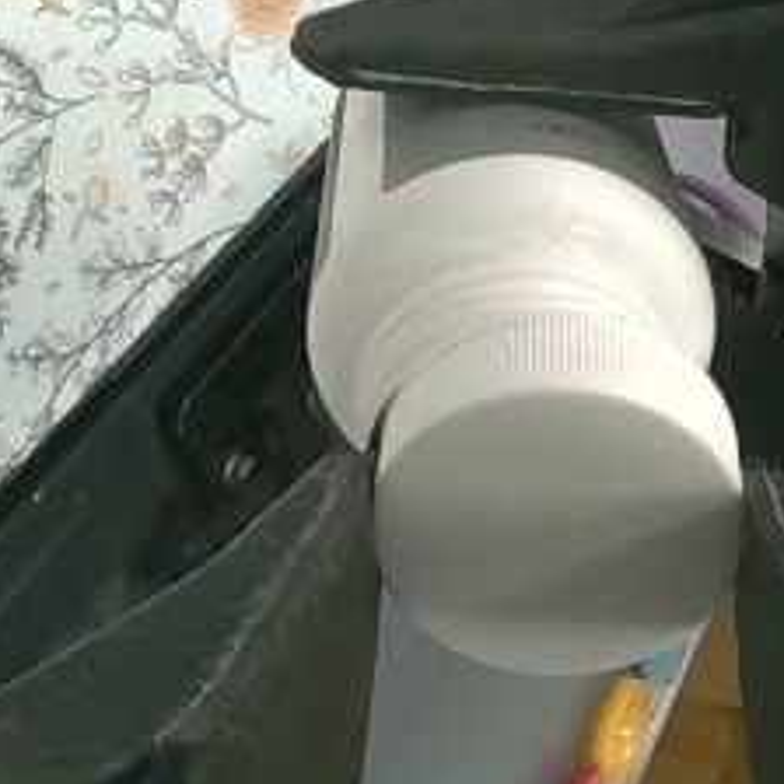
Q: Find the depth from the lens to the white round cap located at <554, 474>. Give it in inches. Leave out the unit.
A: 5.3
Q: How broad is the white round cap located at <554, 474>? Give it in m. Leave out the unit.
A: 0.036
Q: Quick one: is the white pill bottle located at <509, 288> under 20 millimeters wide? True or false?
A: False.
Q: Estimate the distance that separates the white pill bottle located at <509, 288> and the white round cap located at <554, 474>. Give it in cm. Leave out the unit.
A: 2.3
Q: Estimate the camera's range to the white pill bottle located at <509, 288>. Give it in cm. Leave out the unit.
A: 14.7
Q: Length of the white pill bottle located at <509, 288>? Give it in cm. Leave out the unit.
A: 7.0
